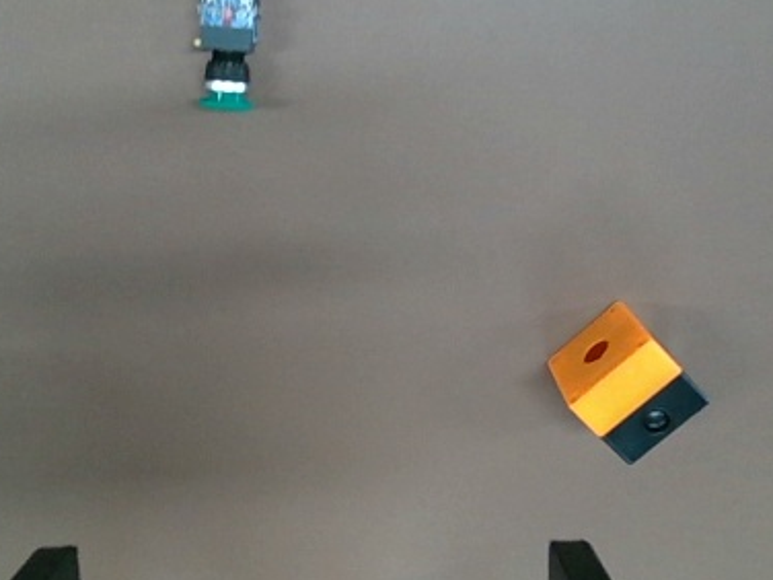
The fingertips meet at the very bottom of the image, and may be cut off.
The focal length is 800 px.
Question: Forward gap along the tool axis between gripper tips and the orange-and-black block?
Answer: Approx. 35.9 cm.

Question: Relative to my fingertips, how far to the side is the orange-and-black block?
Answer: Right by 18.3 cm.

